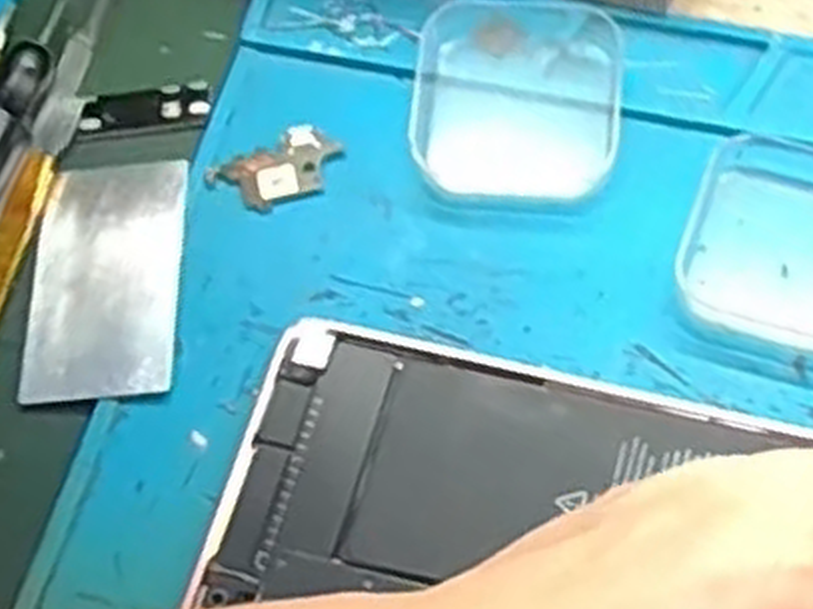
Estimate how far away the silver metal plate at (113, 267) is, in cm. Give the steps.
Edge pixels: (113, 165), (93, 401)
Physical size ≈ 7.1 cm
Apparent size = sqrt((113 - 93)^2 + (401 - 165)^2) = 237 px
Focal length ≈ 1170 px
Distance from the camera = focal length * physical size / apparent size = 1170 * 7.1 / 237 = 35.1 cm
